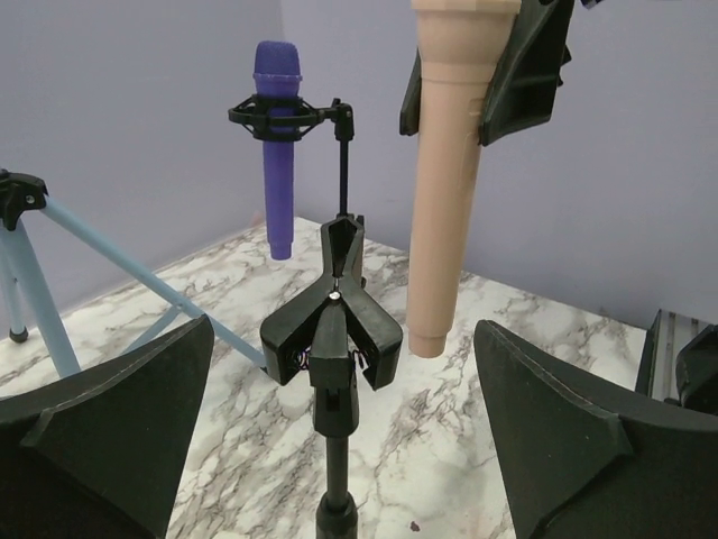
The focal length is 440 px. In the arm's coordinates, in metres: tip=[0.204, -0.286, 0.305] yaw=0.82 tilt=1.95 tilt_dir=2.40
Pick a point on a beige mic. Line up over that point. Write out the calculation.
Beige mic: pixel (465, 34)
Going straight down, the gripper lands at: (342, 348)
Offset right in the picture ~ 0.049 m
Offset up in the picture ~ 0.096 m
Picture right, in the arm's axes = (cos(yaw), sin(yaw)) = (cos(0.82), sin(0.82)) = (0.682, 0.731)
Picture up, in the arm's axes = (-sin(yaw), cos(yaw)) = (-0.731, 0.682)
Move = offset right * picture right + offset up * picture up = 0.049 * (0.682, 0.731) + 0.096 * (-0.731, 0.682) = (-0.037, 0.101) m
New position = tip + move = (0.204, -0.286) + (-0.037, 0.101) = (0.167, -0.185) m
Length of the move = sqrt((-0.037)**2 + 0.101**2) = 0.108 m
Lined up to begin with (within 0.02 m)? 0.108 >= 0.02, so no
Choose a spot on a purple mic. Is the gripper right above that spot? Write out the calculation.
Purple mic: pixel (277, 75)
Going straight down, the gripper lands at: (342, 348)
Offset right in the picture ~ -0.077 m
Offset up in the picture ~ 0.343 m
Picture right, in the arm's axes = (cos(yaw), sin(yaw)) = (cos(0.82), sin(0.82)) = (0.682, 0.731)
Picture up, in the arm's axes = (-sin(yaw), cos(yaw)) = (-0.731, 0.682)
Move = offset right * picture right + offset up * picture up = -0.077 * (0.682, 0.731) + 0.343 * (-0.731, 0.682) = (-0.303, 0.178) m
New position = tip + move = (0.204, -0.286) + (-0.303, 0.178) = (-0.099, -0.108) m
Length of the move = sqrt((-0.303)**2 + 0.178**2) = 0.351 m
Lined up (within 0.02 m)? 0.351 >= 0.02, so no
